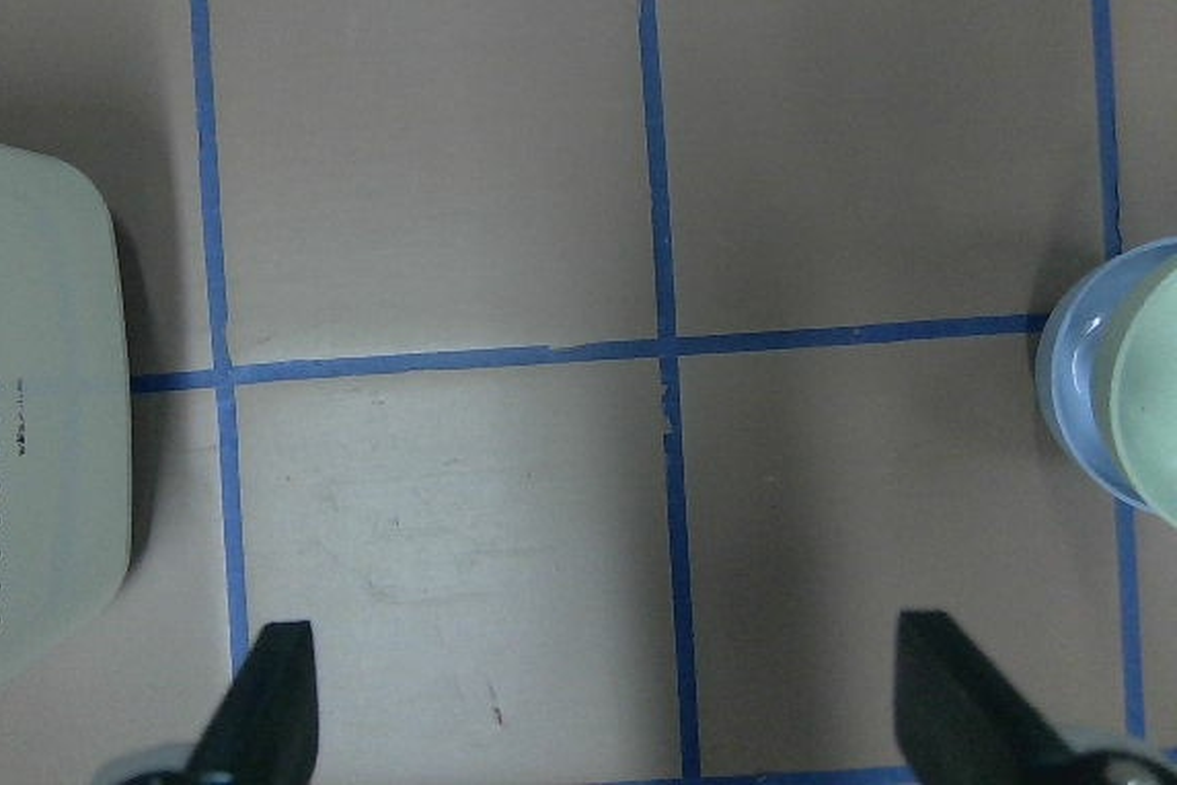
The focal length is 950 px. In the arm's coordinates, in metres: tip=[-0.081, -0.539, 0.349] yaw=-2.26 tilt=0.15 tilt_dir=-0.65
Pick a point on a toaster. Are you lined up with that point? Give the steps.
Toaster: at (7, 457)
Where the gripper would land: (559, 427)
Gap right in the picture ≈ -0.229 m
Gap up in the picture ≈ 0.006 m, ignoring height (the point only appears below the landing spot because of the viewpoint)
Picture right, in the arm's axes = (cos(yaw), sin(yaw)) = (cos(-2.26), sin(-2.26)) = (-0.636, -0.772)
Picture up, in the arm's axes = (-sin(yaw), cos(yaw)) = (0.772, -0.636)
Move = gap right · picture right + gap up · picture up = -0.229 · (-0.636, -0.772) + 0.006 · (0.772, -0.636) = (0.150, 0.173) m
Goal = tip + move = (-0.081, -0.539) + (0.150, 0.173) = (0.069, -0.366) m
Distance to move = √(0.150² + 0.173²) = 0.229 m
Lined up (within 0.02 m)? 0.229 ≥ 0.02, so no
